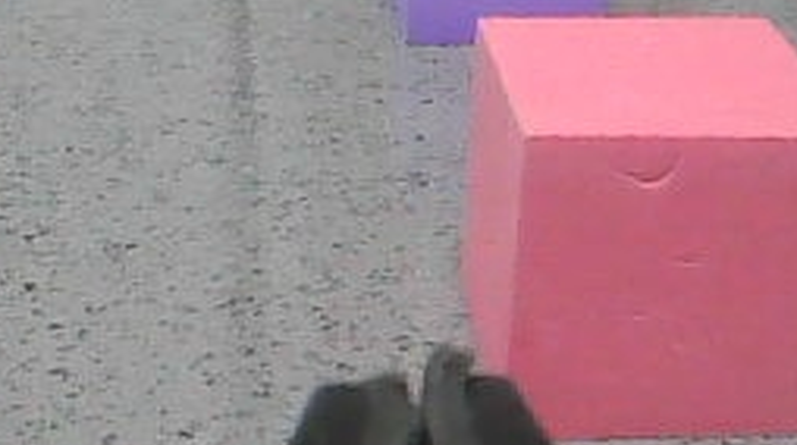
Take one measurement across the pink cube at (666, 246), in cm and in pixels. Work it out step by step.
Actual size ≈ 7.9 cm
Edge pixels: (666, 20), (666, 434)
Size in pixels = 434 − 20 = 414 px
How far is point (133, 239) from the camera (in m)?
0.342
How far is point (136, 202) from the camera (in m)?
0.360
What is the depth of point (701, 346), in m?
0.269
